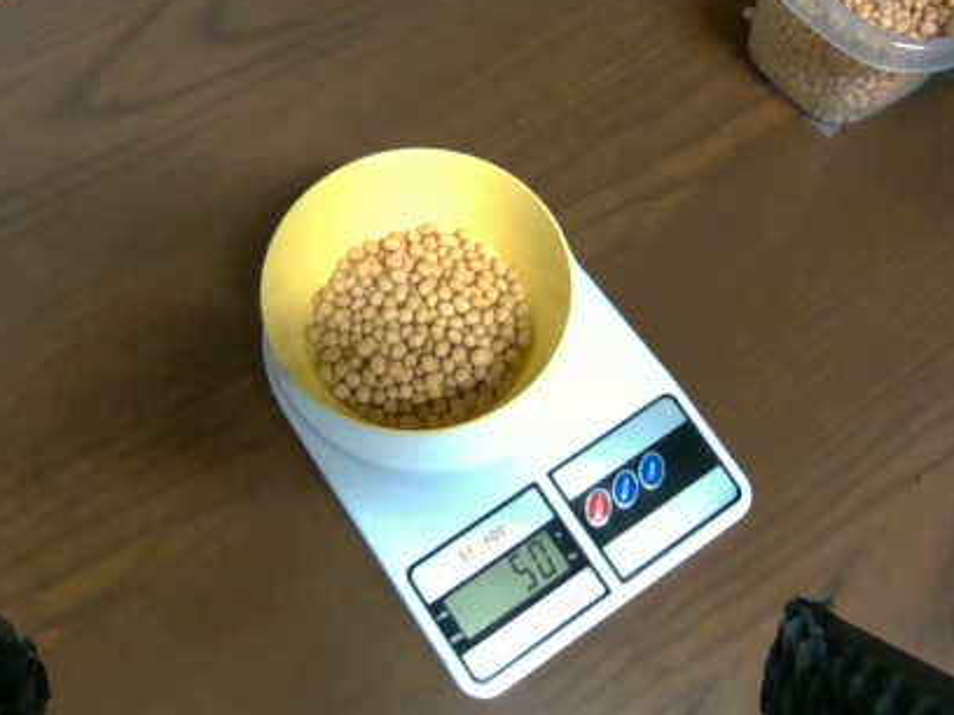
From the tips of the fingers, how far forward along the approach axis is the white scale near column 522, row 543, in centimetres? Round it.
Approx. 19 cm.
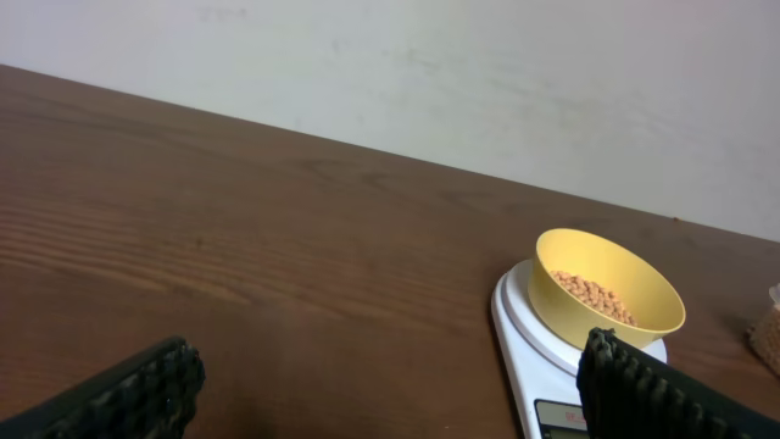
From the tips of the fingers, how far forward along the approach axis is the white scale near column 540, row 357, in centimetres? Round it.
Approx. 16 cm.
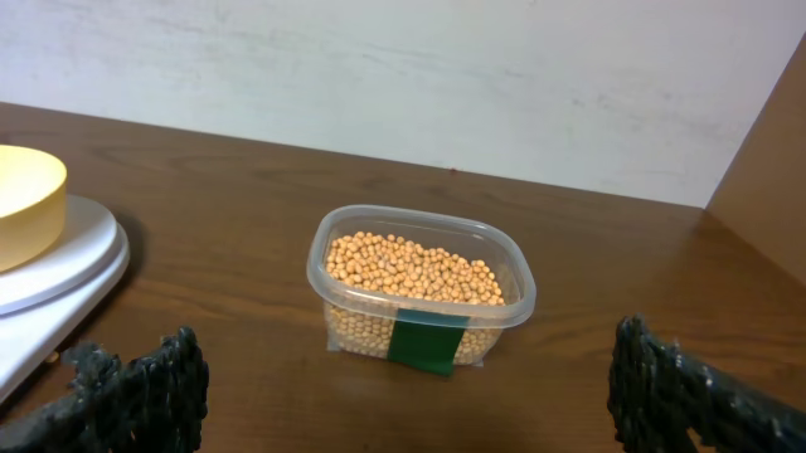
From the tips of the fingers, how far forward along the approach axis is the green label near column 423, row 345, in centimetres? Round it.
Approx. 15 cm.
